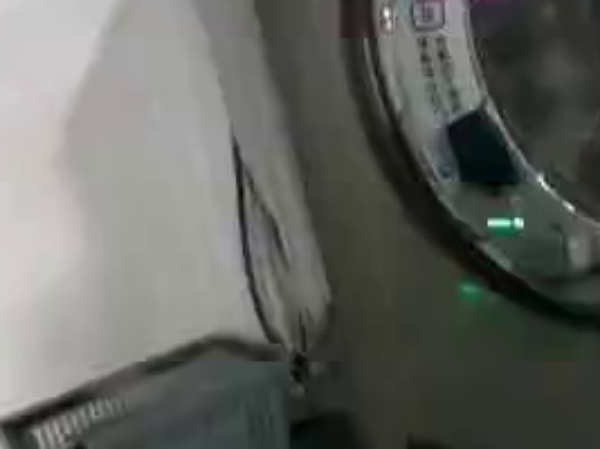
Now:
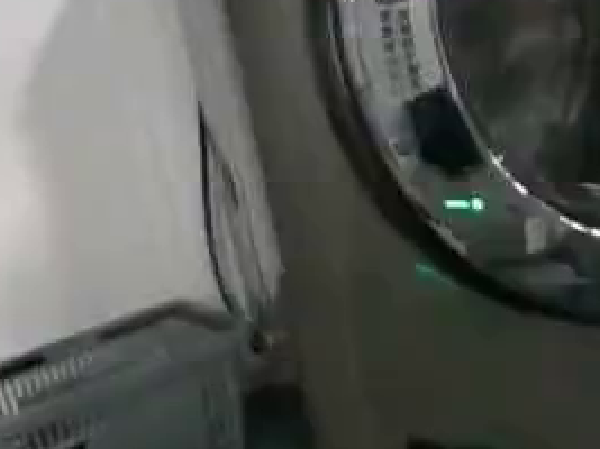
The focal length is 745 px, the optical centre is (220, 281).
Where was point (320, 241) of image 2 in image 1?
[365, 265]
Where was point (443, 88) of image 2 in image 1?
[482, 110]
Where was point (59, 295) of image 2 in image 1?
[102, 332]
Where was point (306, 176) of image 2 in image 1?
[349, 202]
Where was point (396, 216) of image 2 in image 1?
[441, 237]
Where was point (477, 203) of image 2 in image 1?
[518, 222]
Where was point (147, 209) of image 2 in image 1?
[185, 244]
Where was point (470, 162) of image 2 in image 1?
[512, 181]
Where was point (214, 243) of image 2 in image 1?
[253, 275]
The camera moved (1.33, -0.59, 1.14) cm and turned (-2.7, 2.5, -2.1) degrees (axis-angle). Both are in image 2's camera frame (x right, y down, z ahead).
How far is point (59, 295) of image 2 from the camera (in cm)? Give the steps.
Match in image 1: (102, 332)
Lens distortion: small
Corrected for the turn = (102, 332) rotated by (2.7, -2.5, 2.1) degrees = (68, 292)
Disparity in x = 68 - 59 = 9 px, too small to triangulate
Depth ~ 136.7 cm
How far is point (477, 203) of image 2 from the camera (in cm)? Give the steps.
Match in image 1: (518, 222)
Lens distortion: small
Corrected for the turn = (518, 222) rotated by (2.7, -2.5, 2.1) degrees = (485, 198)
Disparity in x = 485 - 477 = 8 px, too small to triangulate
Depth ~ 56.6 cm
